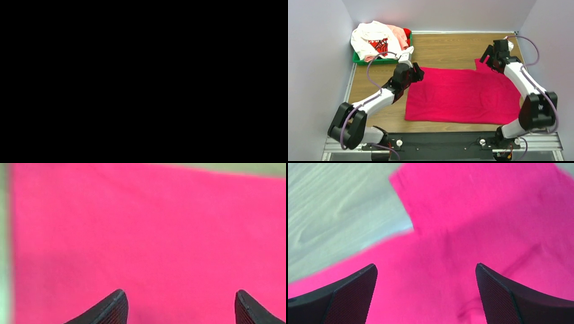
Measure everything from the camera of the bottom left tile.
Query: Approach-axis distance from fingertips to the shirt seen at <216, 236>, please. [cm] Roughly is fine.
Result: around 13 cm
Query: Side of the shirt seen at <216, 236> with respect to the end effector: left or right?
Result: right
